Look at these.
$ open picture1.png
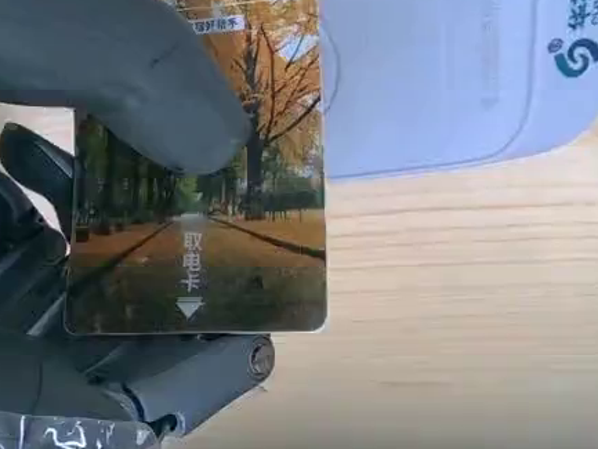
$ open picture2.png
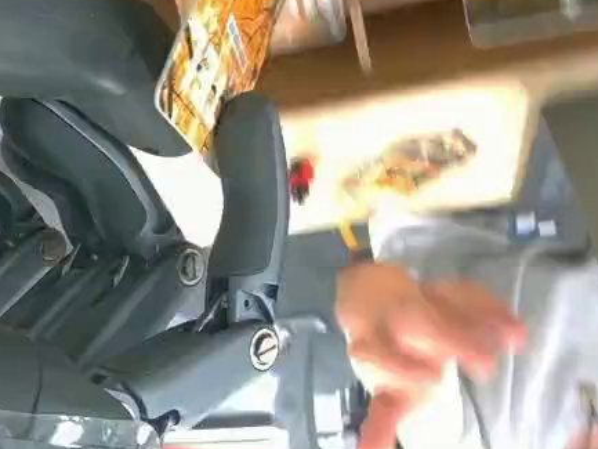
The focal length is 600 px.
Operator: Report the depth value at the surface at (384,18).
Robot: 21.3 cm
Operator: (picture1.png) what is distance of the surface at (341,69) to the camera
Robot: 14.6 cm
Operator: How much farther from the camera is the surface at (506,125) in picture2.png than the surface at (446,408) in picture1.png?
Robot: 15.1 cm
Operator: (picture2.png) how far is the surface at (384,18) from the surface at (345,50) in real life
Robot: 1.8 cm
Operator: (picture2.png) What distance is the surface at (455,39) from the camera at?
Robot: 20.1 cm
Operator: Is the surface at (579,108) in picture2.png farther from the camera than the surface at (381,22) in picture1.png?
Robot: yes
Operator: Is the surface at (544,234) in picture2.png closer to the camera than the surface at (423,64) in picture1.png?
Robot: no
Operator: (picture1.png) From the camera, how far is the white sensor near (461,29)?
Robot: 13.8 cm
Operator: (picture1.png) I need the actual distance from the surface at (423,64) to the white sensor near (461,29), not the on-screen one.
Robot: 1.1 cm
